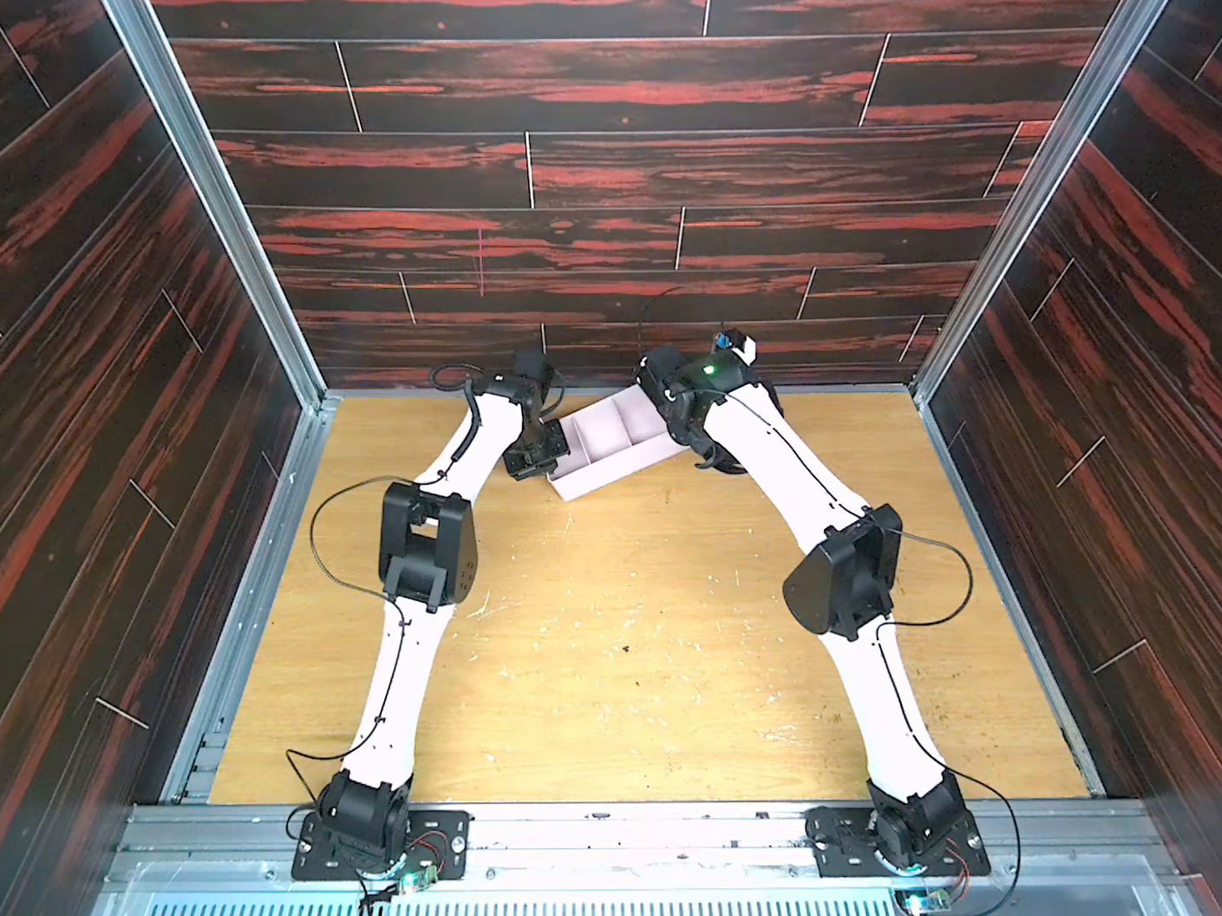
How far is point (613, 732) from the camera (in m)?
0.840
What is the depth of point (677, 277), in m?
1.037
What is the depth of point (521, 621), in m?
0.940
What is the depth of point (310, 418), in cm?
125.1
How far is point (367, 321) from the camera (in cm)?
111.6
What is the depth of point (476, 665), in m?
0.897
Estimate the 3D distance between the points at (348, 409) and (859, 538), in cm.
95.1
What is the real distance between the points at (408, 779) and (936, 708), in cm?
68.4
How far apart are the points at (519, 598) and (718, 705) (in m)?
0.320
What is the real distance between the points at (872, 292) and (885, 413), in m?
0.236
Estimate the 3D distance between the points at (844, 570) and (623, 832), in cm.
44.7
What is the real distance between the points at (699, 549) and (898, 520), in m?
0.437
